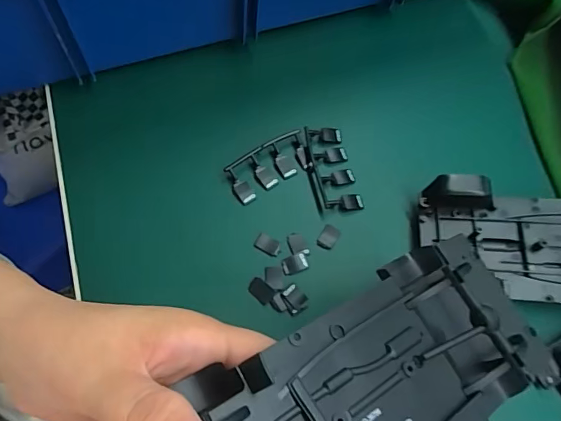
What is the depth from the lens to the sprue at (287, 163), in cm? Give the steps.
Opposite edges: (223, 172), (352, 172)
True span parallel to the image plane ≈ 9.0 cm
Span in the image = 352 − 223 = 129 px
Focal length ≈ 430 px
Distance from the camera = focal length × true span / span in the image = 430 × 9.0 / 129 = 30.0 cm
